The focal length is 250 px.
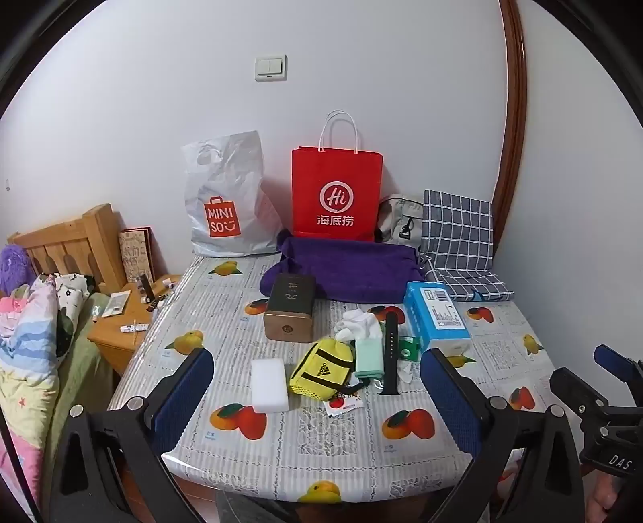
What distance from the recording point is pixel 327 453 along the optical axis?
0.266 metres

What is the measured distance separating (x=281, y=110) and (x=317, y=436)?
0.750 meters

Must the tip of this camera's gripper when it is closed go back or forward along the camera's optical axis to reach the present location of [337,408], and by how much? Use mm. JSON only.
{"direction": "forward", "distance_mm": 188}

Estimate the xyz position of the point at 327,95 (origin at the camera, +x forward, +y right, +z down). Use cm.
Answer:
(54.9, 2.7, -51.2)

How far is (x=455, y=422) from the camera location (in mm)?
71

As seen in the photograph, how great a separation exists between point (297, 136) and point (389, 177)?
0.299 meters

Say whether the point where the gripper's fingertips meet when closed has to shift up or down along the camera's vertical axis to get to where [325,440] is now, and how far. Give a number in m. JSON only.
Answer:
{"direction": "down", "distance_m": 0.181}

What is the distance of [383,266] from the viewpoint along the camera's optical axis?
63.0cm

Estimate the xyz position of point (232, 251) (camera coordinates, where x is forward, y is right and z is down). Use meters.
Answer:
(0.615, -0.223, -0.074)

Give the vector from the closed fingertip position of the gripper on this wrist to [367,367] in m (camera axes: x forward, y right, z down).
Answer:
(0.210, 0.074, 0.093)

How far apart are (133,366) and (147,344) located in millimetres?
56

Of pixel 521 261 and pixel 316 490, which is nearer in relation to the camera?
pixel 316 490

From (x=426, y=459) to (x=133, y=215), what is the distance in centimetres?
108.7

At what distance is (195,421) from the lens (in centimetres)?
28.2

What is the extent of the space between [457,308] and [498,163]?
0.585 m

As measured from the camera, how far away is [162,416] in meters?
0.060

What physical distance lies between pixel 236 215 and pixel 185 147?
0.228 meters

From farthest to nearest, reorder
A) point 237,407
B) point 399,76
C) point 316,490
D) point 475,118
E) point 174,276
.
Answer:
point 174,276 > point 475,118 > point 399,76 > point 237,407 > point 316,490

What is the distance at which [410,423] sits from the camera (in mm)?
300

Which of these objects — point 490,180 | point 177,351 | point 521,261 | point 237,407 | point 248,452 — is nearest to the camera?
point 248,452

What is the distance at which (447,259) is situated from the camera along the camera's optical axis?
24.30 inches

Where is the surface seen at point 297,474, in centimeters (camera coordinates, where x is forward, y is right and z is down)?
(23.9, -2.5, 24.5)

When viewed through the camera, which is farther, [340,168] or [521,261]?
[521,261]

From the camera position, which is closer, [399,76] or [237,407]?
[237,407]

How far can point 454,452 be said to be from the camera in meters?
0.251

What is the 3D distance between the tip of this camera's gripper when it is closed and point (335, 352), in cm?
26.4

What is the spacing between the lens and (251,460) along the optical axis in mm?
251
